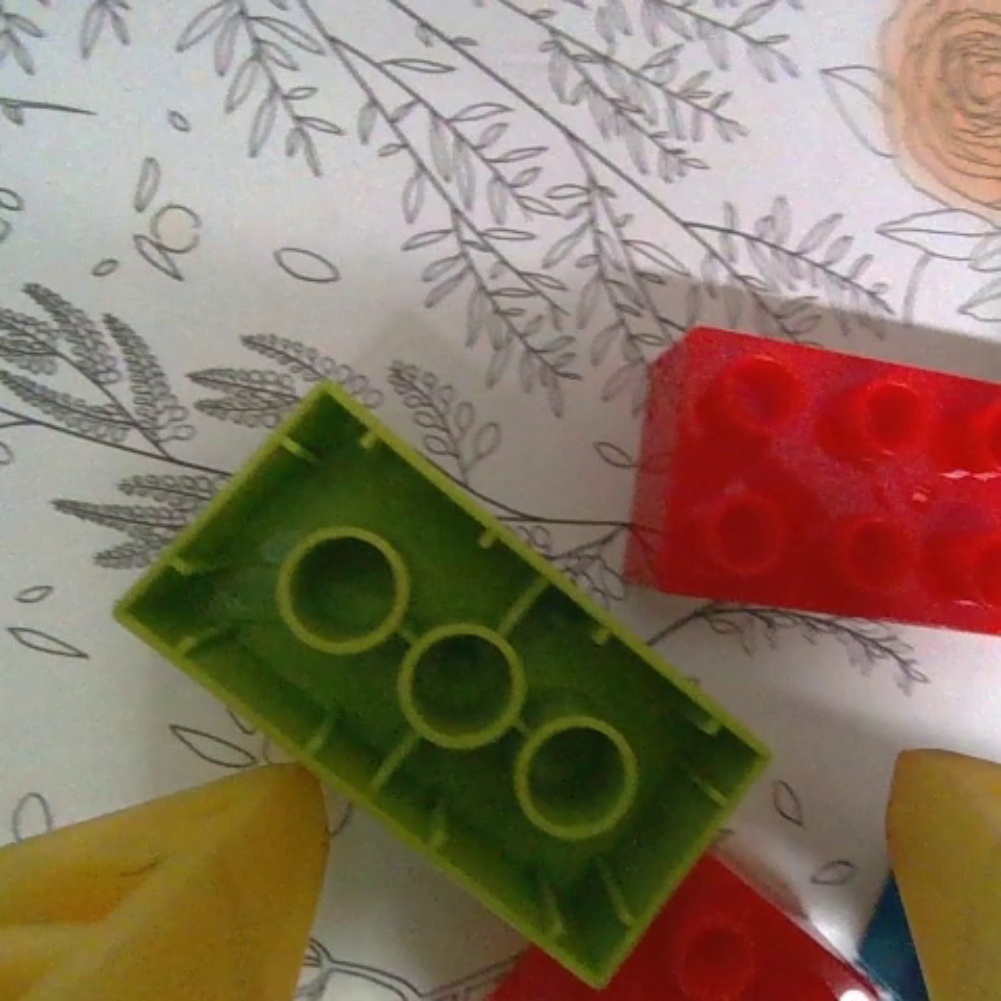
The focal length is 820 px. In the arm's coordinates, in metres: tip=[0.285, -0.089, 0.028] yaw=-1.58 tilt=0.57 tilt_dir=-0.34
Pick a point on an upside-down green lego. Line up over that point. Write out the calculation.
Upside-down green lego: at (441, 676)
Going straight down, the gripper lands at: (606, 799)
Gap right in the image ~ -0.019 m
Gap up in the image ~ 0.014 m
Image right, in the arm's axes = (cos(yaw), sin(yaw)) = (cos(-1.58), sin(-1.58)) = (-0.009, -1.000)
Image up, in the arm's axes = (-sin(yaw), cos(yaw)) = (1.000, -0.009)
Move = gap right * image right + gap up * image up = -0.019 * (-0.009, -1.000) + 0.014 * (1.000, -0.009) = (0.014, 0.019) m
Target = tip + move = (0.285, -0.089) + (0.014, 0.019) = (0.299, -0.070) m
Distance to move = sqrt(0.014**2 + 0.019**2) = 0.024 m
Already lined up (within 0.02 m)? 0.024 >= 0.02, so no
